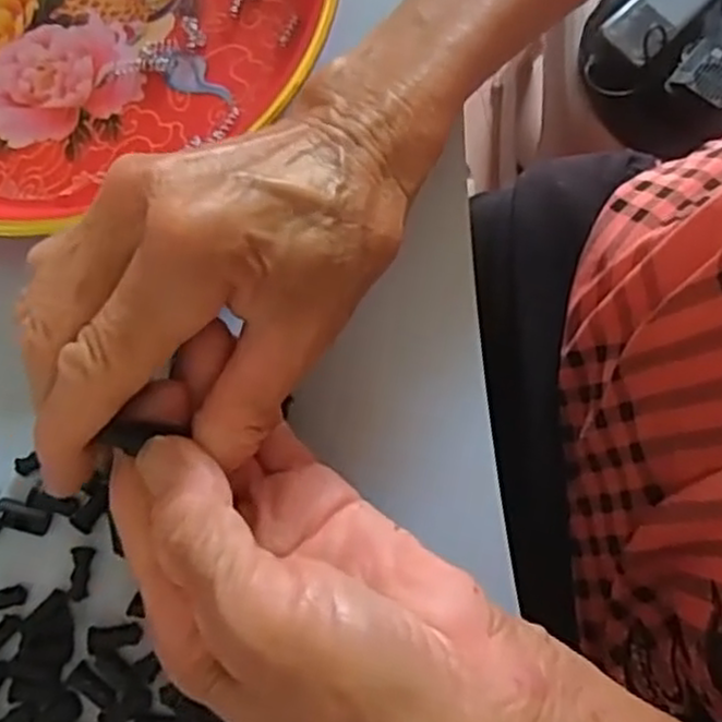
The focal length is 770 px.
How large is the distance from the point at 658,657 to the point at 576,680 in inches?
6.94

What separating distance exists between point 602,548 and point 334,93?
26.9 centimetres

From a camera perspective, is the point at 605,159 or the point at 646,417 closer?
the point at 646,417

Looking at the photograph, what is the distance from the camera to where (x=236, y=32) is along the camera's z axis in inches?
11.65

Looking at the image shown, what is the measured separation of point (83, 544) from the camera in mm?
273

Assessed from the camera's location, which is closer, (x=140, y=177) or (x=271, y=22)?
(x=140, y=177)

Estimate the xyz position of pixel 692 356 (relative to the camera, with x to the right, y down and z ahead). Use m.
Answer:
(0.137, -0.004, 0.328)

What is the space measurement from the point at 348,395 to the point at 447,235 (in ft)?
0.23

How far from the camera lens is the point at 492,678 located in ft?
0.66

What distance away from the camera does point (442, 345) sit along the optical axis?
284 millimetres

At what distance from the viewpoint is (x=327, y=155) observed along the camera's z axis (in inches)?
8.40

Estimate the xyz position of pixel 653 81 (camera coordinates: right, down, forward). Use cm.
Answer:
(26.6, -25.5, 67.8)

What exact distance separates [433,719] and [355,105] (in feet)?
0.53

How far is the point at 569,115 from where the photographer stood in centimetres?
71.7

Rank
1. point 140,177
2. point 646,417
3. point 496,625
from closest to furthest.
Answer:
point 140,177
point 496,625
point 646,417

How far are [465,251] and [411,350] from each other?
0.04m

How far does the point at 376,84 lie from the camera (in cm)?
22.9

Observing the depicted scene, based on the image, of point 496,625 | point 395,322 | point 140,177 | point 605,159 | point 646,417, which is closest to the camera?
point 140,177

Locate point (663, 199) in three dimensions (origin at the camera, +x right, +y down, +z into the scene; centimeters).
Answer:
(16.3, -8.8, 41.2)

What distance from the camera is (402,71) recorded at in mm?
228

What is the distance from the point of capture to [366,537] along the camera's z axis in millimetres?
228

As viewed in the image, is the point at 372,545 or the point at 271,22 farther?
the point at 271,22

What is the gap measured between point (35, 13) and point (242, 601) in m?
0.25
